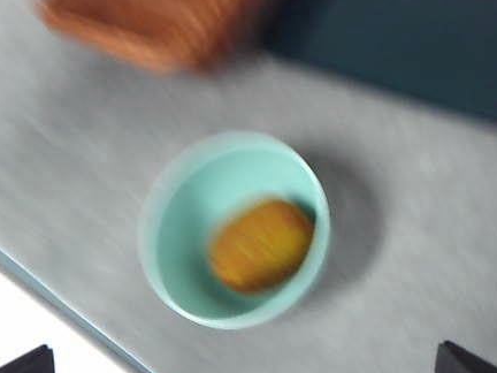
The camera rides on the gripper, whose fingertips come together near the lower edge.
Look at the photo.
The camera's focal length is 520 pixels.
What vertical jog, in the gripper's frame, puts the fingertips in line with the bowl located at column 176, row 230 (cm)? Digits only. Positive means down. 5.1
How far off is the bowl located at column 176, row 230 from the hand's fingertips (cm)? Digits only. 23.0
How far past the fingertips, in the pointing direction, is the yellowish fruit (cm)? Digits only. 18.4
